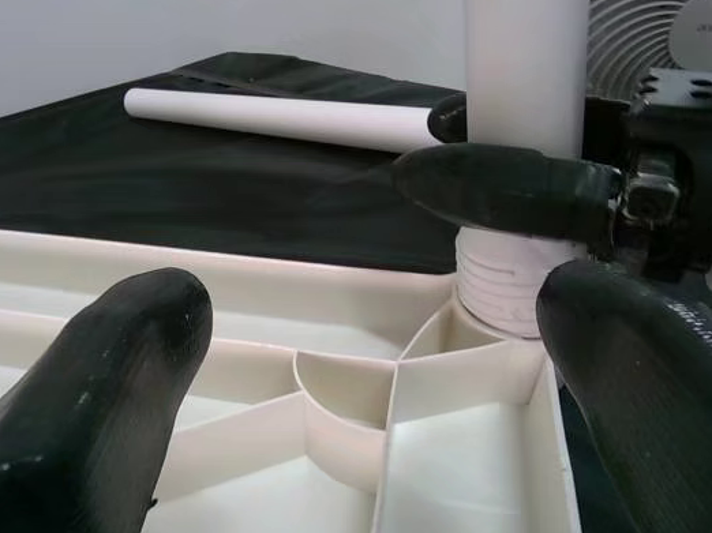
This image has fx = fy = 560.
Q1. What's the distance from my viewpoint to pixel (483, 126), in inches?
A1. Its depth is about 7 inches.

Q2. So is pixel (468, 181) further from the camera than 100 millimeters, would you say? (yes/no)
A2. yes

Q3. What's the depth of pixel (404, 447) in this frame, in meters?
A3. I'd estimate 0.20 meters.

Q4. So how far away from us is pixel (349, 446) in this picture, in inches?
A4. I'd say 7 inches.

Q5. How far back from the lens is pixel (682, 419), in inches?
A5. It's 3 inches away.

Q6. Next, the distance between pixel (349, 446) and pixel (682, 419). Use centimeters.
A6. Somewhere around 13 centimeters.

